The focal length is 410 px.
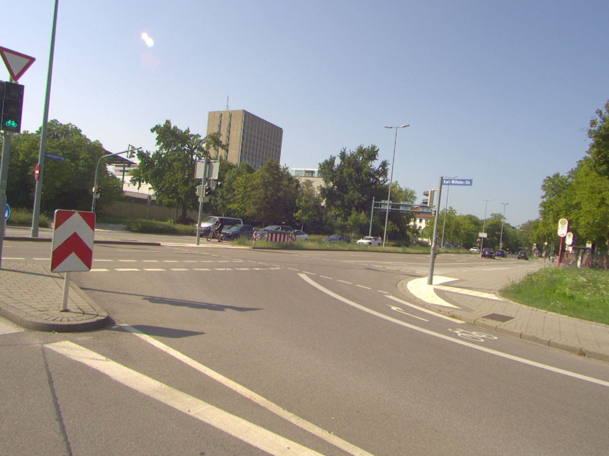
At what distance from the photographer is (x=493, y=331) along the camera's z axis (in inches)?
327

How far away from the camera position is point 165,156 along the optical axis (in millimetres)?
46758

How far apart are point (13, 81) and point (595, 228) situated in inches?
2177

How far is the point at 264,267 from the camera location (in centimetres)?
1355

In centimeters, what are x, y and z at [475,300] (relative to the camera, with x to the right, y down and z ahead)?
(483, 198, 1156)

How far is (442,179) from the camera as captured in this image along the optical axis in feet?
44.9

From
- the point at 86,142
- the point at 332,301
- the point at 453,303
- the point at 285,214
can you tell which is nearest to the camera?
the point at 332,301

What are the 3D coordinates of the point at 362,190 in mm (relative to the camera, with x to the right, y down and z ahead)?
(11092, -6836, 78619)

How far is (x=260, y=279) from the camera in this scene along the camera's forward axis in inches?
433

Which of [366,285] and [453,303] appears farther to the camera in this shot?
[366,285]

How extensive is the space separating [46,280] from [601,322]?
38.7ft

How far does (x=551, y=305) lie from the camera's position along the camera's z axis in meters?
11.0

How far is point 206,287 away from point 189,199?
38.2m

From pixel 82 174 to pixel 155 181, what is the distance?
14576 mm

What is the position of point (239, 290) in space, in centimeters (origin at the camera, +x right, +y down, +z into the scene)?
(-146, 135, 912)

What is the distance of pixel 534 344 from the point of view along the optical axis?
24.9 ft

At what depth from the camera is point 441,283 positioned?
14332 mm

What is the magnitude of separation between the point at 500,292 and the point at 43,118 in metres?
17.4

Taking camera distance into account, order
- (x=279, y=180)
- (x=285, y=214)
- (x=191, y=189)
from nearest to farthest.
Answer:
(x=191, y=189) → (x=279, y=180) → (x=285, y=214)

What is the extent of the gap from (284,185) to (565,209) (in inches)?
1725

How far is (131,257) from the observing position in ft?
41.5

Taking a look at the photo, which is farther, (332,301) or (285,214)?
(285,214)

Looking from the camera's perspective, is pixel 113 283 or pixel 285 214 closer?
pixel 113 283
